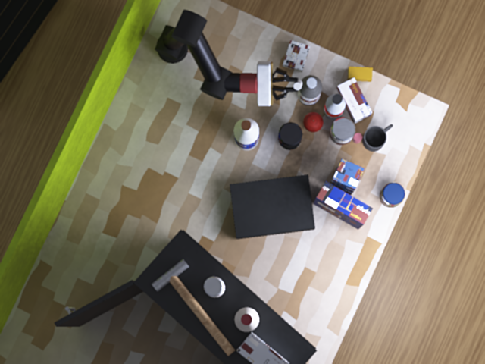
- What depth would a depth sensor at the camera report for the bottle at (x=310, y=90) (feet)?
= 13.8
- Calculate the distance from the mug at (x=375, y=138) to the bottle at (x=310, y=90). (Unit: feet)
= 1.0
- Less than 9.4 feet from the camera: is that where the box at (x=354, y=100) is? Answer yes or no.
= no
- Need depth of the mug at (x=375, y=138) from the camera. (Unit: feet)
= 14.4
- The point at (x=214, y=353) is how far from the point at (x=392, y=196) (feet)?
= 2.7
